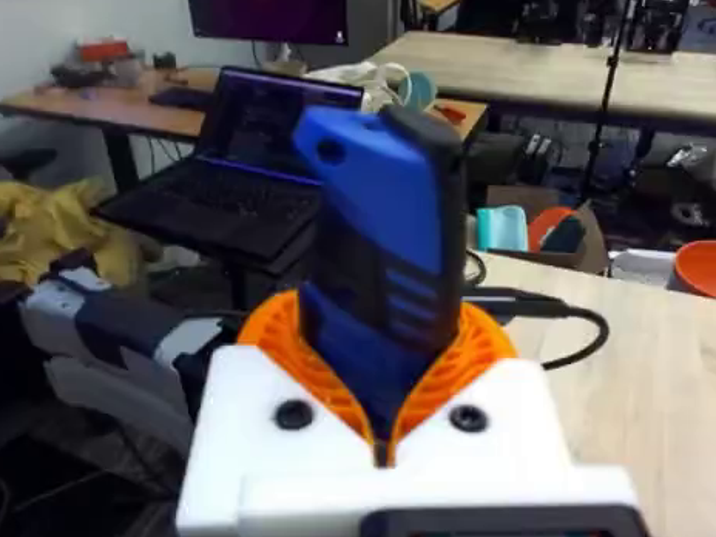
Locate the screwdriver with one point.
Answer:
[385,250]

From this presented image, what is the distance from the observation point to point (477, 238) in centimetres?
101.5

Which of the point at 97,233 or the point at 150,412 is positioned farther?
the point at 97,233

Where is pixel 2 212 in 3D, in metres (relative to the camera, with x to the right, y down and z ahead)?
(-0.928, -0.148, 1.487)

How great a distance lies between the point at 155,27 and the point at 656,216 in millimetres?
2199

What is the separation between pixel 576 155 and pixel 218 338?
286.7 cm

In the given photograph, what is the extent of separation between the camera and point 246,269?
81.4 cm

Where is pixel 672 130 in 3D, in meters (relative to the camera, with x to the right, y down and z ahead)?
(1.032, -0.455, 1.828)

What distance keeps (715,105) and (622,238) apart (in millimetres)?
587

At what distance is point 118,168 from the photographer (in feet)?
7.168

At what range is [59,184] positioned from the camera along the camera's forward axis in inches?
81.60

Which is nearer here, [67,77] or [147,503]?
[147,503]

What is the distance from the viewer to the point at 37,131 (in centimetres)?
195.1

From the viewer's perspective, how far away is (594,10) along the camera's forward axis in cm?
333.3

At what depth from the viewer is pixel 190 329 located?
1.360 ft

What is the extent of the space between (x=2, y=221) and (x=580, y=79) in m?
1.867

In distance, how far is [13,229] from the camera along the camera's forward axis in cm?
141.3

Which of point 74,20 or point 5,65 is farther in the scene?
point 74,20
